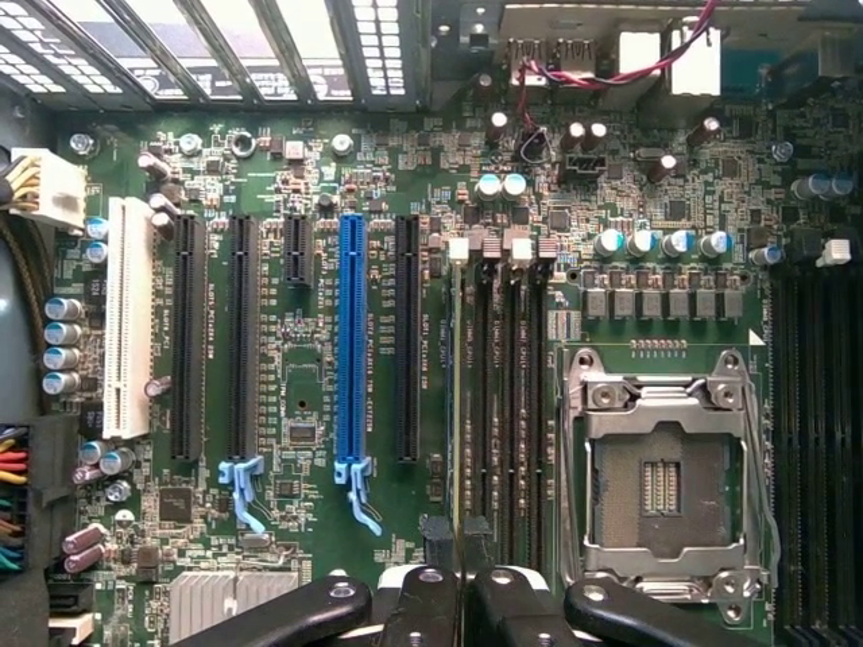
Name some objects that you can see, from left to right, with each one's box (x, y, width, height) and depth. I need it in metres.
1. white power connector: [11, 148, 75, 82], 0.190 m
2. green motherboard: [54, 98, 809, 549], 0.199 m
3. silver heatsink: [169, 572, 130, 72], 0.191 m
4. silver CPU socket: [560, 348, 218, 276], 0.201 m

